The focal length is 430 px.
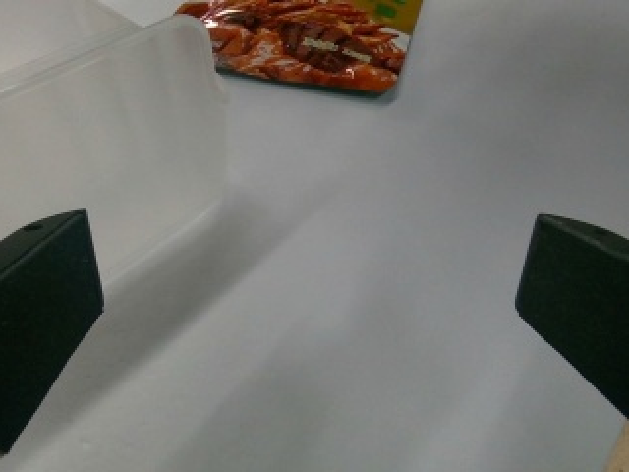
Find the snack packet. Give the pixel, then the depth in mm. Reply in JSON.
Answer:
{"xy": [305, 40], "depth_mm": 268}

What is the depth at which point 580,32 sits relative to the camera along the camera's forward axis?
1.023 feet

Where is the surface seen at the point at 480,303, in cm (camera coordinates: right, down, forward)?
(6.4, 2.7, 17.2)

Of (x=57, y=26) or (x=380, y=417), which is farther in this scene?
(x=57, y=26)

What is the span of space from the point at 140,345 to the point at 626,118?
278mm

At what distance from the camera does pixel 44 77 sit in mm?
97

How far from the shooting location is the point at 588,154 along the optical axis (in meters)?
0.23

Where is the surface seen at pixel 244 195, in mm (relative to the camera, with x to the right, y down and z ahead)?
(-33, -19, 201)

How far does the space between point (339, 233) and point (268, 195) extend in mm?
39

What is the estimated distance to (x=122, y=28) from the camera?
204mm

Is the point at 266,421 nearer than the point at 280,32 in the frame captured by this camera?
Yes

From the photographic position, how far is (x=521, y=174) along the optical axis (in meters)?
0.22

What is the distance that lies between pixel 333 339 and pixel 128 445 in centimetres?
7.7

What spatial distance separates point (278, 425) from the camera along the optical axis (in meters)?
0.14

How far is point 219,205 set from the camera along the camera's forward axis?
196 mm

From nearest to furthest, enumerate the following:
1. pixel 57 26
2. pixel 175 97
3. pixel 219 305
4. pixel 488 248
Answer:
1. pixel 175 97
2. pixel 219 305
3. pixel 488 248
4. pixel 57 26

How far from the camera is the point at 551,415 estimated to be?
147mm

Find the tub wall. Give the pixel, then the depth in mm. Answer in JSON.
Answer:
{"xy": [48, 138], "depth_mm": 107}

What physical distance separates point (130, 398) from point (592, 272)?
137 millimetres
